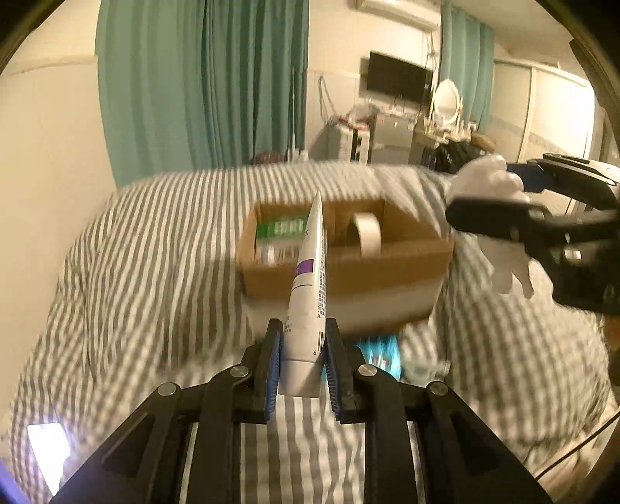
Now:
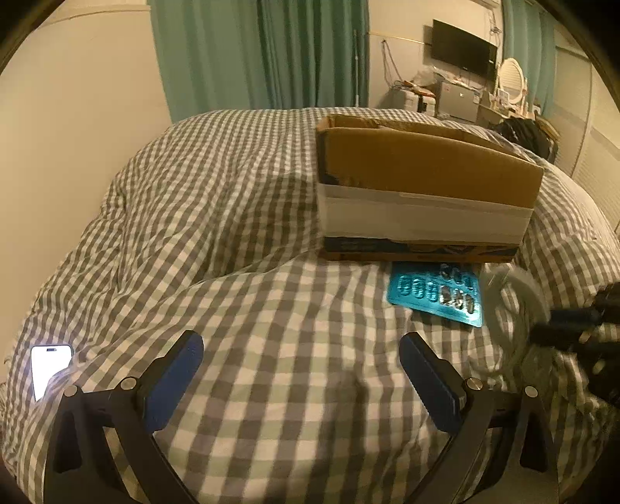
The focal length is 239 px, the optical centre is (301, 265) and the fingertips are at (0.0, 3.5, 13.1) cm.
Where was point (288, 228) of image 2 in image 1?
[228, 315]
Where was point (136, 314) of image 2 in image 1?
[120, 404]
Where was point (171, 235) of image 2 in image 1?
[131, 331]
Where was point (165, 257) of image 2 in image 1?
[131, 353]
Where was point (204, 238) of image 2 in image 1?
[158, 330]
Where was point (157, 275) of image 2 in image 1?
[128, 371]
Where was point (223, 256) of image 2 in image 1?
[177, 348]
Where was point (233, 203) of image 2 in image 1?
[178, 292]
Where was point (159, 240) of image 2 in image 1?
[122, 336]
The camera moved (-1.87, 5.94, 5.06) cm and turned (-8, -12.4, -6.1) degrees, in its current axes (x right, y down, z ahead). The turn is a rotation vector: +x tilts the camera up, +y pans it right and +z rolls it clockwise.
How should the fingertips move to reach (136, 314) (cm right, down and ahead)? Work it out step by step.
Match in image 1: (120, 404)
Lens distortion: too large to triangulate
Estimated depth ≈ 17.5 cm
Right of the camera ≈ -14.8 cm
Down from the camera ≈ 4.4 cm
From the fingertips = (right, down, depth) − fingertips = (-14.8, 4.4, 17.5) − (0.0, 3.5, 13.1) = (-14.8, 0.9, 4.4) cm
If I closed now, would that point be between the fingertips? no
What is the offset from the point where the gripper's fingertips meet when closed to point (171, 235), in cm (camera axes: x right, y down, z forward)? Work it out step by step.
Match in image 1: (131, 331)
Lens distortion: too large to triangulate
Estimated depth ≈ 24.0 cm
Right of the camera ≈ -14.6 cm
Down from the camera ≈ -3.3 cm
From the fingertips = (right, down, depth) − fingertips = (-14.6, -3.3, 24.0) − (0.0, 3.5, 13.1) = (-14.6, -6.8, 10.9) cm
If I closed now, would that point be between the fingertips? no
